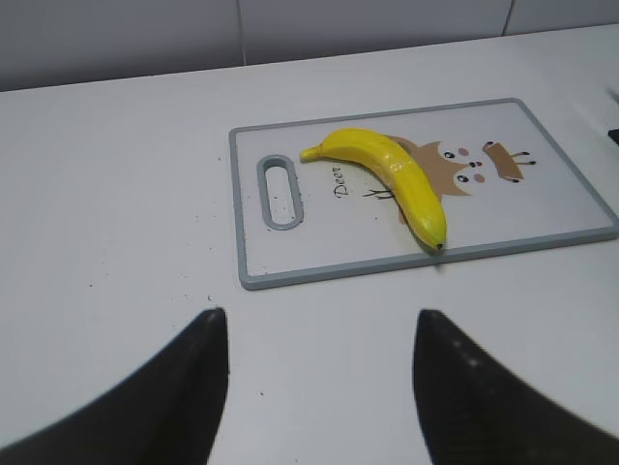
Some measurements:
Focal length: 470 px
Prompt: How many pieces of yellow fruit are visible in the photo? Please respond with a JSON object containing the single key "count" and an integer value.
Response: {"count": 1}

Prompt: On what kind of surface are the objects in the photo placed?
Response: A white, flat tabletop

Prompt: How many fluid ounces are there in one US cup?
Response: Eight fluid ounces

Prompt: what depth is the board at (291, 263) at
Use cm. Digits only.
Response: 43.4

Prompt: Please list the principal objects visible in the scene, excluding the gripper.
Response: A banana and a cutting board

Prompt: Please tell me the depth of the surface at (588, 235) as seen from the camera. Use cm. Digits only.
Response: 45.0

